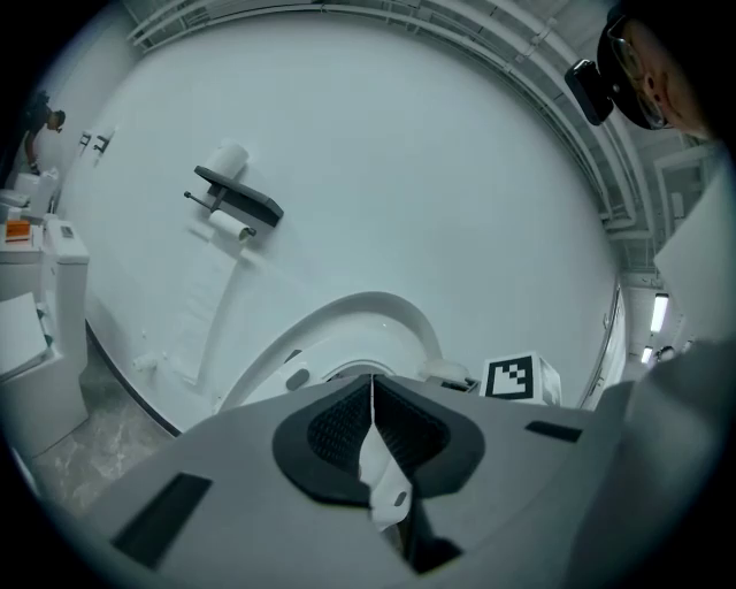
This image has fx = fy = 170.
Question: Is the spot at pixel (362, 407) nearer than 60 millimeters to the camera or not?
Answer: no

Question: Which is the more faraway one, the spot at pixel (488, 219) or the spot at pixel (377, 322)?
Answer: the spot at pixel (488, 219)

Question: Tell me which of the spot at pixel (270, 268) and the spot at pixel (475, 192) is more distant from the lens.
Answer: the spot at pixel (475, 192)

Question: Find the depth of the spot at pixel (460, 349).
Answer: approximately 504 millimeters

